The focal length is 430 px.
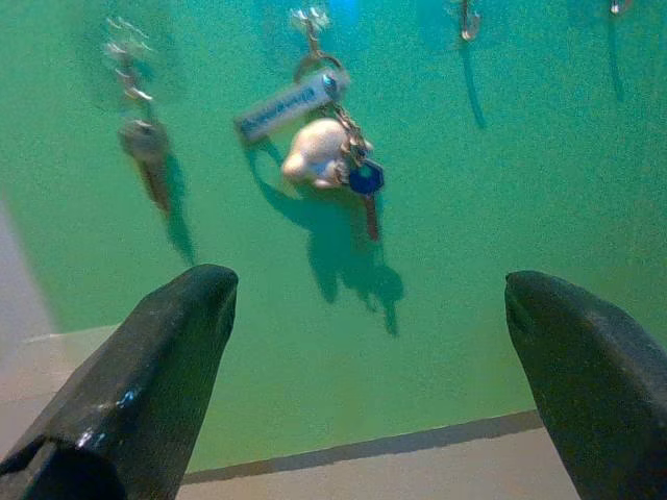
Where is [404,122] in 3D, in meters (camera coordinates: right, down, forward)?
(0.043, -0.079, 0.262)

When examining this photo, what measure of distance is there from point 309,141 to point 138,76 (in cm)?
10.2

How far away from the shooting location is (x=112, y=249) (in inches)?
10.48

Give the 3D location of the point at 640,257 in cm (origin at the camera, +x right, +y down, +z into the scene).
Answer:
(23.1, 0.6, 31.8)

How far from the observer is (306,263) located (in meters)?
0.284

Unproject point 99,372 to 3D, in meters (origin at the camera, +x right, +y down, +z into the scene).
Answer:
(-0.034, 0.018, 0.061)

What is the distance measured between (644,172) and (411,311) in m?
0.190

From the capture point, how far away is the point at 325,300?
0.971ft

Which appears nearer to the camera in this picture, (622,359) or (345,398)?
(622,359)

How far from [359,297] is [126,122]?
18.2 cm

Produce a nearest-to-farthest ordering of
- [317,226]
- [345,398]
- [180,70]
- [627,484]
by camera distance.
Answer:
[627,484]
[180,70]
[317,226]
[345,398]

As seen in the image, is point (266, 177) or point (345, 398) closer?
point (266, 177)

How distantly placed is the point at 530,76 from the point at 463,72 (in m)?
0.045

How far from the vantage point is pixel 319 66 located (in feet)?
0.801

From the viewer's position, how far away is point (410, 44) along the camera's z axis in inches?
9.76

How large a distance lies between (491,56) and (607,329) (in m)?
0.233

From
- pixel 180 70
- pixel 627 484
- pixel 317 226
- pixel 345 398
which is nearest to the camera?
pixel 627 484

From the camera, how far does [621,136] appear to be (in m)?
0.283

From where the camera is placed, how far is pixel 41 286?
10.77 inches

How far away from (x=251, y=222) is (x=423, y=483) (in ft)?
0.941

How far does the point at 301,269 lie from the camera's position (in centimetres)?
28.5

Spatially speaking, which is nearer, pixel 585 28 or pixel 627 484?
pixel 627 484

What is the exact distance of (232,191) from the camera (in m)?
0.261
